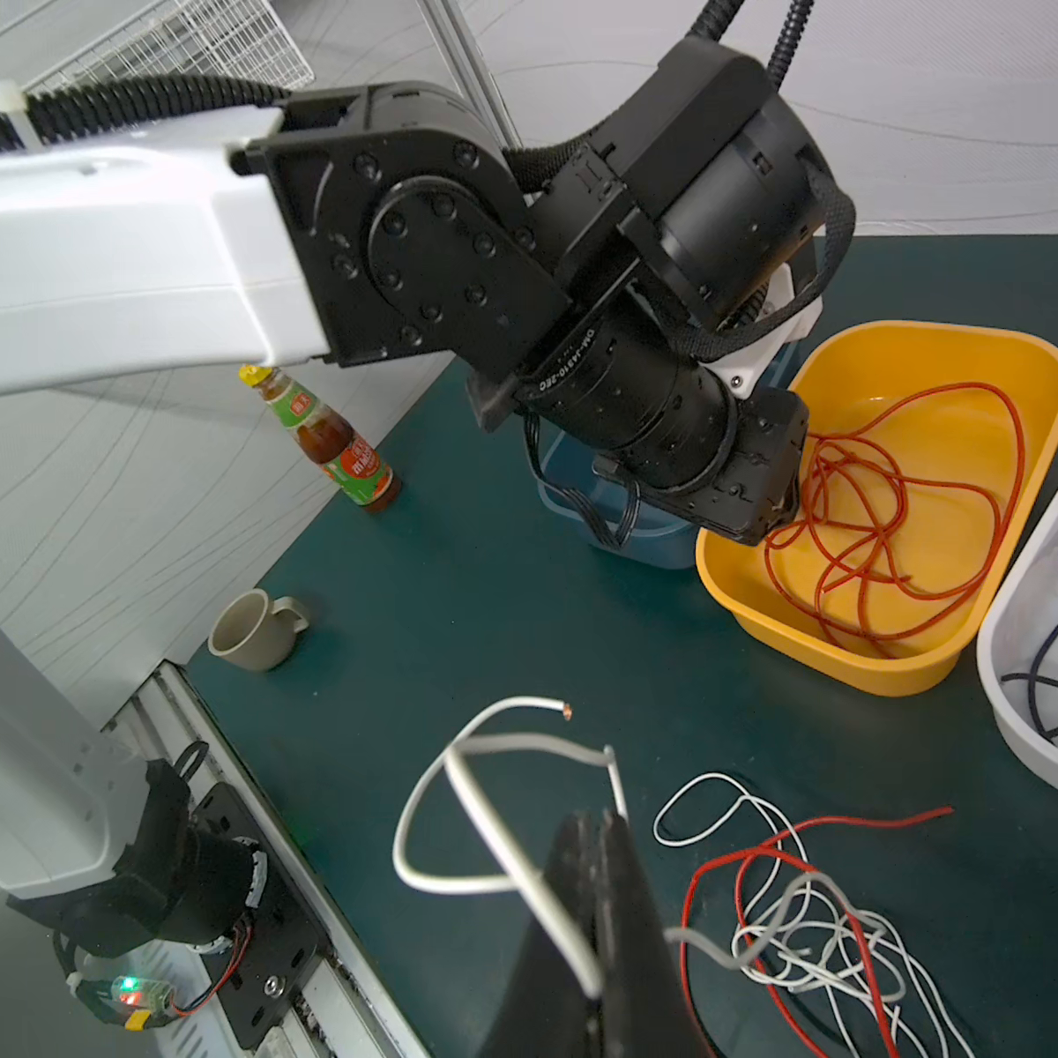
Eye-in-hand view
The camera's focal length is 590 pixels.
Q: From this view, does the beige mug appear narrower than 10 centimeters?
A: Yep.
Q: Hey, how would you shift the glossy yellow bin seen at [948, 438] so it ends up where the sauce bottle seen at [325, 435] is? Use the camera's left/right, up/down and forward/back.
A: Left: 52.8 centimeters, then up: 2.3 centimeters, then forward: 15.7 centimeters.
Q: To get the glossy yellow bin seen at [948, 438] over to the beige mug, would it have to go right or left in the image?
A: Left.
